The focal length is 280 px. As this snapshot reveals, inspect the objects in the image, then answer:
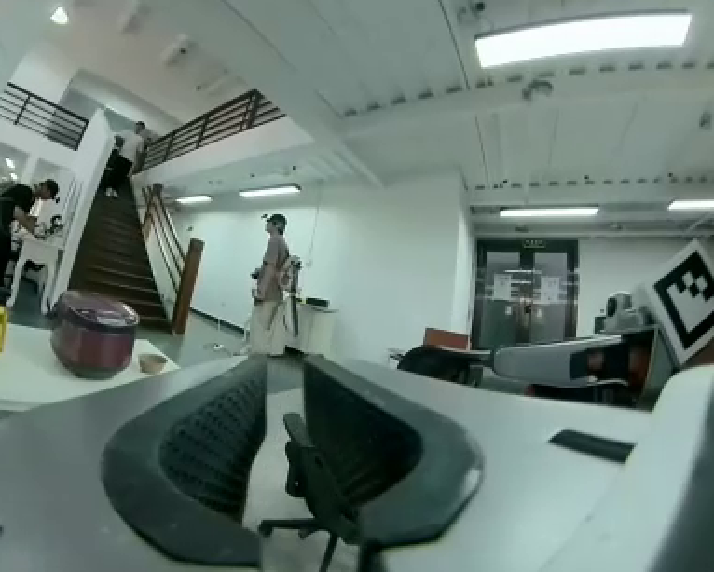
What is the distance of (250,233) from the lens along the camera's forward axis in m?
4.576

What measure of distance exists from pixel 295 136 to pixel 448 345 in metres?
2.741

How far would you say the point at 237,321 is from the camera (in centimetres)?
443.8

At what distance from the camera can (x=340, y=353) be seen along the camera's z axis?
361.8 cm

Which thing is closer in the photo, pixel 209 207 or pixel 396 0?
pixel 396 0

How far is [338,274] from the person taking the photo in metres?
3.768

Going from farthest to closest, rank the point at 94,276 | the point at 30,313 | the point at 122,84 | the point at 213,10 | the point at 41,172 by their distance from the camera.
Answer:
the point at 122,84 → the point at 41,172 → the point at 94,276 → the point at 30,313 → the point at 213,10

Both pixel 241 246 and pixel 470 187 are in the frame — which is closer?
pixel 470 187

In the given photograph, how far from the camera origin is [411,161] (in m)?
3.215

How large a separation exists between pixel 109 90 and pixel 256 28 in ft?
23.126

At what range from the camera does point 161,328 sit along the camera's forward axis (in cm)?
307.8

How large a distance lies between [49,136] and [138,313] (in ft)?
17.051

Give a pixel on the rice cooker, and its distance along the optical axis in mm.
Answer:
[94, 332], 578 mm

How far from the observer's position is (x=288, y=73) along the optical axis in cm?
174.6

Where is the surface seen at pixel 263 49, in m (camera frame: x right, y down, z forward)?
(-0.594, -1.693, 1.483)

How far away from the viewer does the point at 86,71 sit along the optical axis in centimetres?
346.7

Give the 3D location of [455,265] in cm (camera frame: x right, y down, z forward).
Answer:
(109.8, -20.4, 318.2)

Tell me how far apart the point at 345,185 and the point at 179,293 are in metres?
2.736
